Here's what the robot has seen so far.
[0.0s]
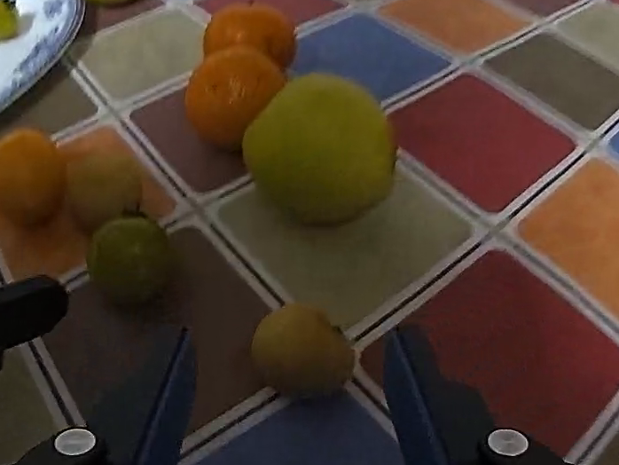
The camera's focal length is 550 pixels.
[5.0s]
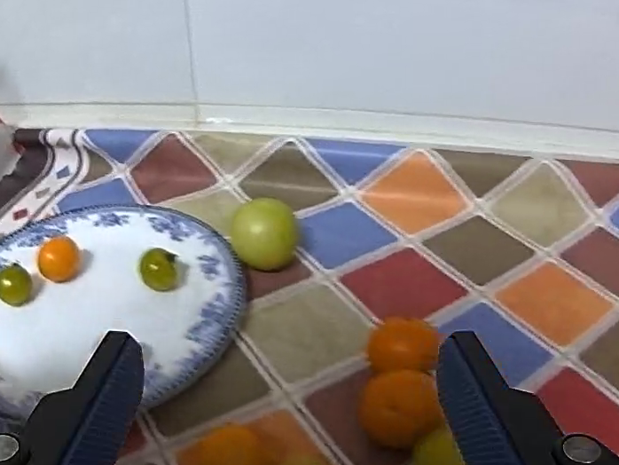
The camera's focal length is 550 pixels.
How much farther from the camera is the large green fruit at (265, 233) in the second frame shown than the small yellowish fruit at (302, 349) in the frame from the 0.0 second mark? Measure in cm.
22.8 cm
